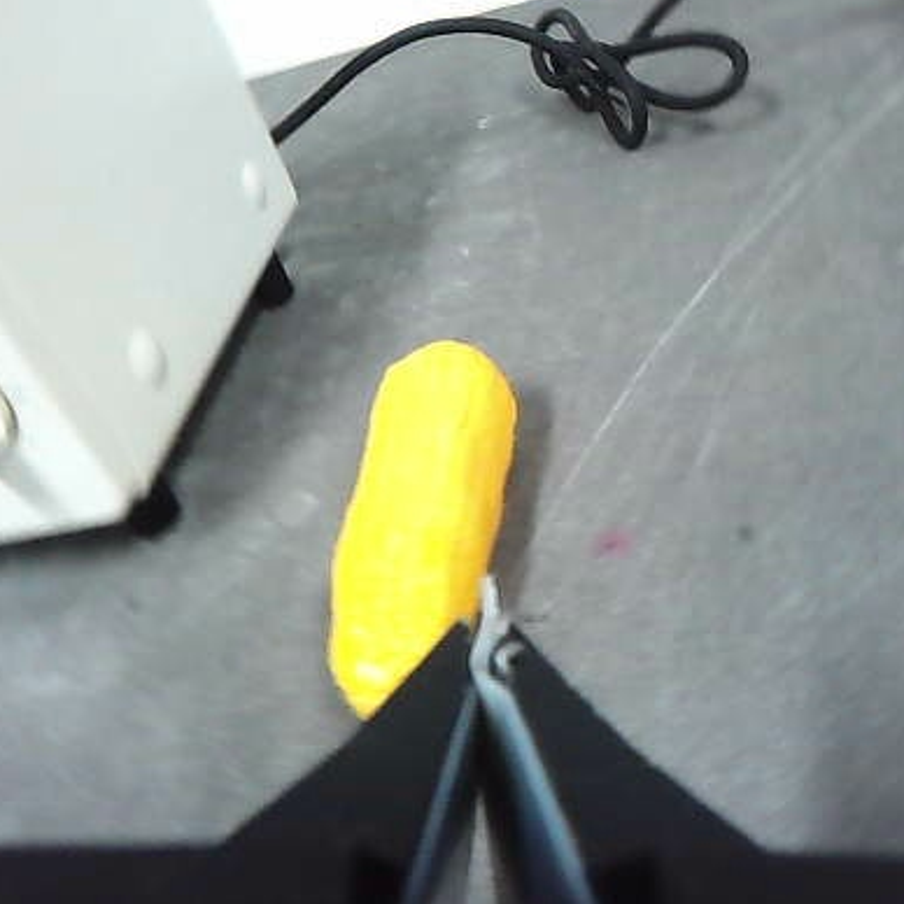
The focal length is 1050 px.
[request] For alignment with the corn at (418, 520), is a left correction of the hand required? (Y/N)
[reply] Y
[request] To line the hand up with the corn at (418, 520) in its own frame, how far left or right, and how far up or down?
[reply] You'd move 1.8 cm left and 4.5 cm down.
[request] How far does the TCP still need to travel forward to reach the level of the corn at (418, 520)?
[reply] Something like 13.2 cm.
